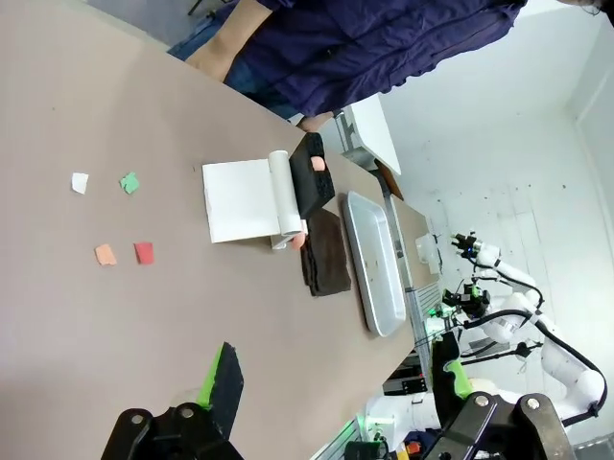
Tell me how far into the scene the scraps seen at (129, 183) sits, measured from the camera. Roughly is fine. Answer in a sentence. In camera coordinates, the scraps seen at (129, 183) has a depth of 0.32 m.
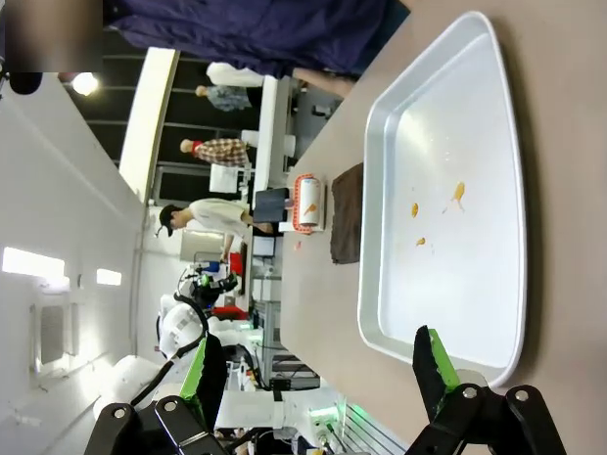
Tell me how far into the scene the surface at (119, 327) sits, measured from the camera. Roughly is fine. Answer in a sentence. In camera coordinates, the surface at (119, 327) has a depth of 4.44 m.
